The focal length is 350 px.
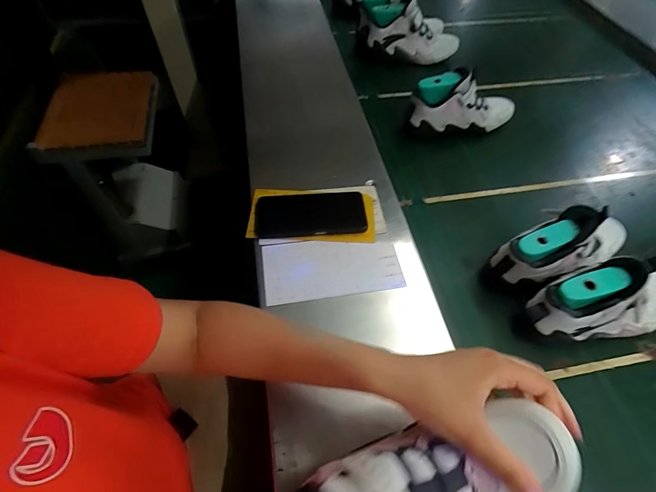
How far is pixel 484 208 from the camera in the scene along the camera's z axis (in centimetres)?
59.8

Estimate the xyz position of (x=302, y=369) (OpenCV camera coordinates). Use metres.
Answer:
(-0.023, 0.113, 0.315)

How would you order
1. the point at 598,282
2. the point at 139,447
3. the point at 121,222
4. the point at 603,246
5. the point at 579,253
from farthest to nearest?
the point at 121,222
the point at 603,246
the point at 579,253
the point at 598,282
the point at 139,447

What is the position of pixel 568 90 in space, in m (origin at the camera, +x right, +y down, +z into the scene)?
(0.550, -0.354, 0.787)

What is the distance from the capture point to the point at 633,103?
0.764m

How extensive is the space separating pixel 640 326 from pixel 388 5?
0.774 meters

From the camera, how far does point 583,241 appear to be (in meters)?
0.428

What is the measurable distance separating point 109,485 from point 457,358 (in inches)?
11.15

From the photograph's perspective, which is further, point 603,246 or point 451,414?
point 603,246

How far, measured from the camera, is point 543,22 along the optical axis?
953mm

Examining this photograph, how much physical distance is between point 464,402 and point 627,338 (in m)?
0.379

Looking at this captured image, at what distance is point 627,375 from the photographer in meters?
0.445

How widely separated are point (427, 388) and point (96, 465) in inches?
9.86

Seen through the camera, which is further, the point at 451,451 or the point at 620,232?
the point at 620,232

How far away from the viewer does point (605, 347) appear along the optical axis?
0.462 metres

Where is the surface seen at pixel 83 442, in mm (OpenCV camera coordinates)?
(-175, 141, 247)

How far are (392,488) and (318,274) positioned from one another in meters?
0.285

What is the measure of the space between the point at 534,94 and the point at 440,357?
746 millimetres

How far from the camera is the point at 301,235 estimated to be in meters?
0.516

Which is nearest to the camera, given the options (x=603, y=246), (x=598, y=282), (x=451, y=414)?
(x=451, y=414)

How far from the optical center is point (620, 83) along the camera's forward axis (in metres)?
0.810

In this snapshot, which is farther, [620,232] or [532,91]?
[532,91]

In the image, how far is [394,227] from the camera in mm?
530
